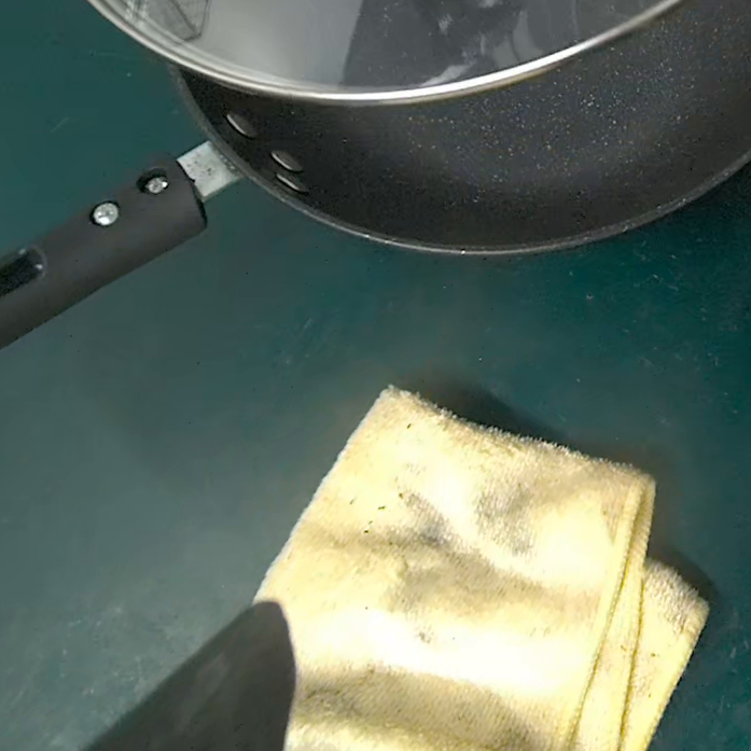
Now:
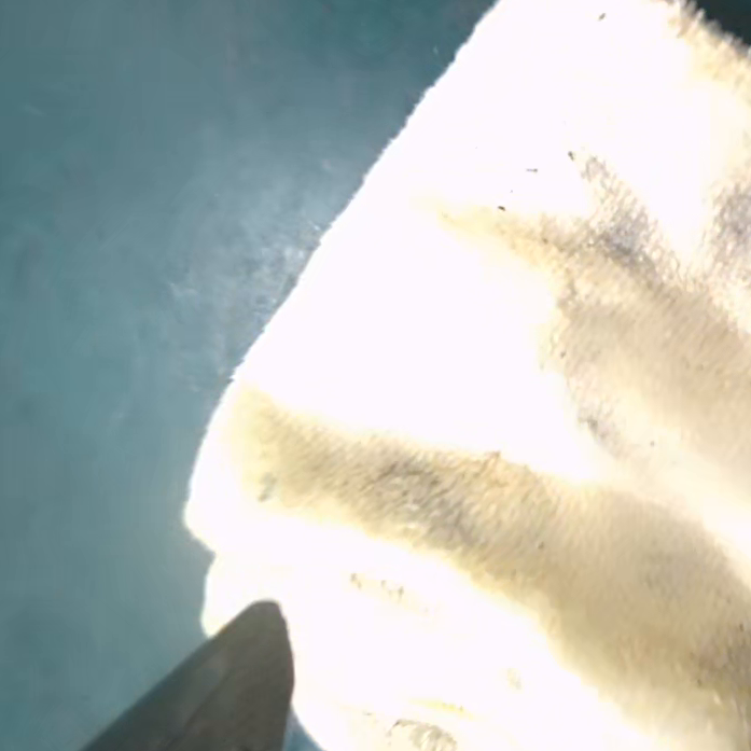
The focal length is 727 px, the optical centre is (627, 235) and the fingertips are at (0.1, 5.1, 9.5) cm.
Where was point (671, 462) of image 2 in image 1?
[464, 646]
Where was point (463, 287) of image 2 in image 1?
[348, 579]
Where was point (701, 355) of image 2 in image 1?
[475, 584]
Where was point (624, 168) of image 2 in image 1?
[428, 496]
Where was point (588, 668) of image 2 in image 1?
out of view
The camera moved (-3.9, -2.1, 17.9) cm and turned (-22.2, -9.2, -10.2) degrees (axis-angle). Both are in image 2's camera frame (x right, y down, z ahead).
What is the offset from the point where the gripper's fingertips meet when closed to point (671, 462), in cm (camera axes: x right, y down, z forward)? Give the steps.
In image 1: (464, 646)
Lens distortion: small, but non-square pixels can throw off triangulation
Depth ≈ 14.6 cm
Right of the camera ≈ 0.9 cm
Down from the camera ≈ 4.3 cm
Offset = (right, down, depth) − fingertips = (0.9, 4.3, 14.6) − (0.1, 5.1, 9.5) = (0.8, -0.8, 5.1) cm
If I closed now, would that point be between the fingertips? no
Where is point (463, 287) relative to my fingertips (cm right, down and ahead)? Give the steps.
In image 1: (348, 579)
Lens distortion: small, but non-square pixels can throw off triangulation
Depth ≈ 15.4 cm
Right of the camera = (x − centre x) × depth / focal length = (463 − 627) × 15.4 / 727 = -3.5 cm
Down from the camera = (y − centre y) × depth / focal length = (287 − 235) × 15.4 / 727 = 1.1 cm
Offset = (right, down, depth) − fingertips = (-3.5, 1.1, 15.4) − (0.1, 5.1, 9.5) = (-3.6, -4.0, 5.9) cm
If I closed now, would that point be between the fingertips? no
